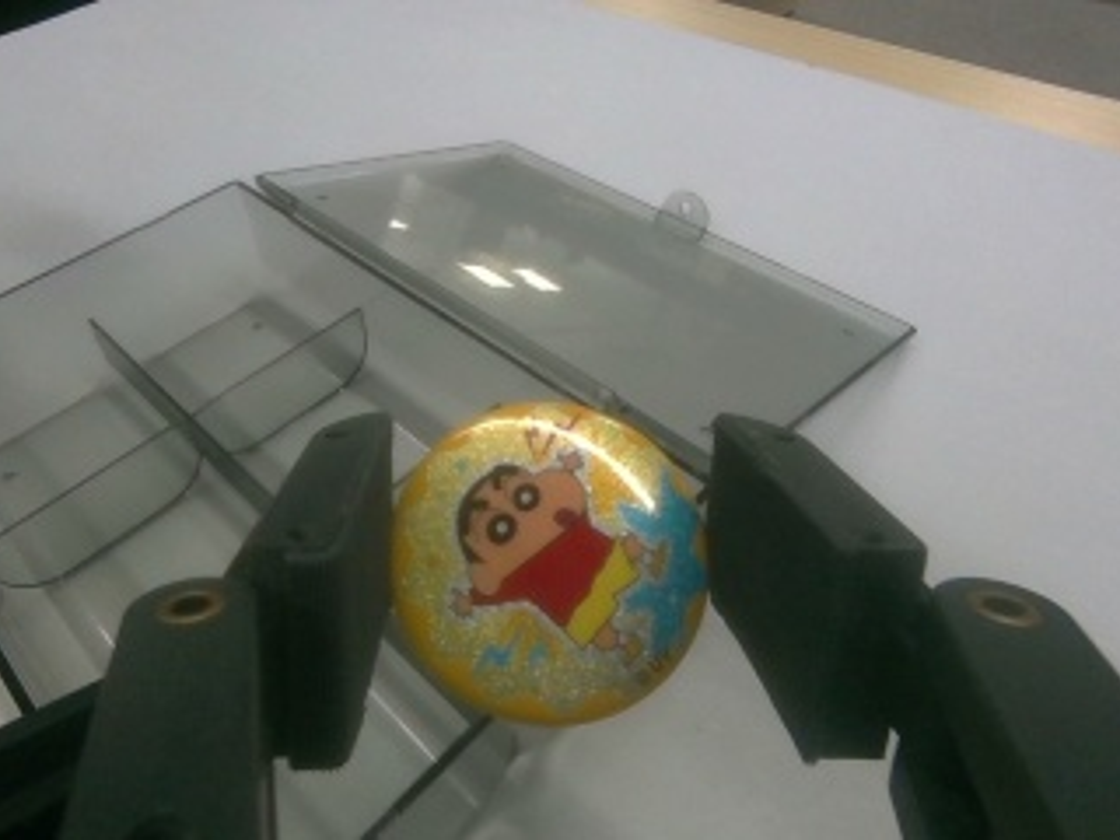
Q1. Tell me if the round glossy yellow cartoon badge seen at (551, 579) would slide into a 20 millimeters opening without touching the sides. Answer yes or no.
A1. No.

